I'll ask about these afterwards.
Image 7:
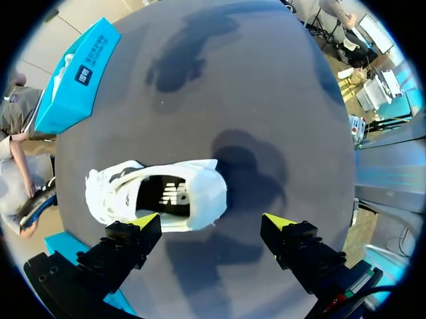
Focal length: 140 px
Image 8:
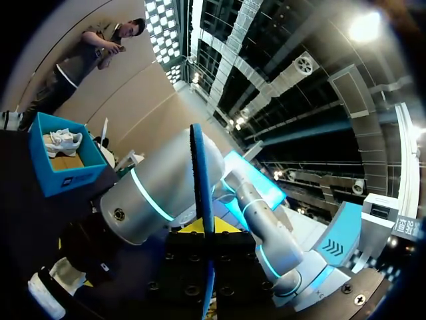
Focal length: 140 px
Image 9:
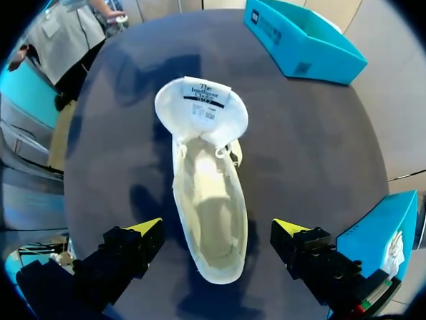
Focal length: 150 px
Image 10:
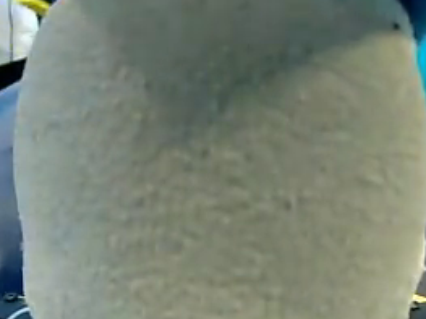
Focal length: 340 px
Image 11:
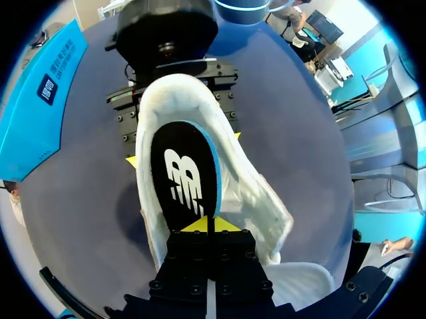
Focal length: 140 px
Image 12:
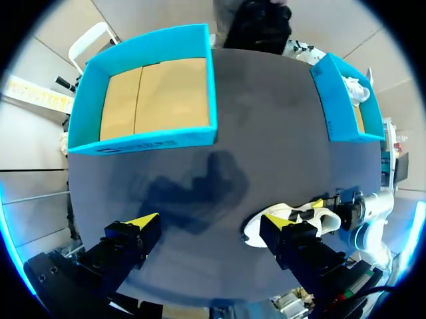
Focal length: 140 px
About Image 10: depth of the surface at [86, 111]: 4.4 centimetres.
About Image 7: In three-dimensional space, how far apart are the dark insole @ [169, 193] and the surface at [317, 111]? 29.5 centimetres.
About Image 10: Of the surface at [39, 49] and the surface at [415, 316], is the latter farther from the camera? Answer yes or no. Yes.
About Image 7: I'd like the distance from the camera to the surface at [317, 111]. 20.1 centimetres.
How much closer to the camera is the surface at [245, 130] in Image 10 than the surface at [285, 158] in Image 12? 31.6 centimetres.
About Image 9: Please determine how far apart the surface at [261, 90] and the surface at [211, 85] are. 25.2 centimetres.
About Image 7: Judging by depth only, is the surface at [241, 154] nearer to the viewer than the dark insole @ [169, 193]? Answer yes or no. No.
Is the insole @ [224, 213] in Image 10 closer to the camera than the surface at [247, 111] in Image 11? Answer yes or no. Yes.
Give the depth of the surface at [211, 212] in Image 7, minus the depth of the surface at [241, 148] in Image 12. -23.7 centimetres.
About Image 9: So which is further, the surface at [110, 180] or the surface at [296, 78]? The surface at [296, 78].
